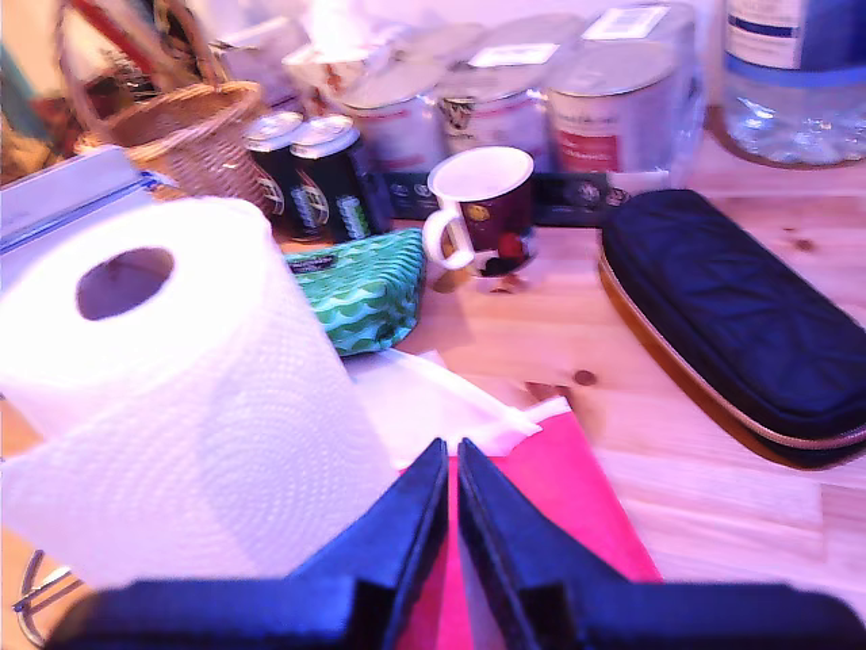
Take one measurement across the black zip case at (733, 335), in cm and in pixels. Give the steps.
Actual size ≈ 9.5 cm
Opposite edges: (686, 393), (788, 268)
Apparent size = √((788 − 686)² + (393 − 268)²) = 161 px
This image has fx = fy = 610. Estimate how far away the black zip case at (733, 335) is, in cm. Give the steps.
Depth = focal length × actual size / apparent size = 610 × 9.5 / 161 = 36.0 cm
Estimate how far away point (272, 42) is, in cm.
70.8
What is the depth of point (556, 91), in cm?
47.6
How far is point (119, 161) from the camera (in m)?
0.548
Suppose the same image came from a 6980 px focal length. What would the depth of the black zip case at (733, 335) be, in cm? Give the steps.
Depth = focal length × actual size / apparent size = 6980 × 9.5 / 161 = 411.9 cm
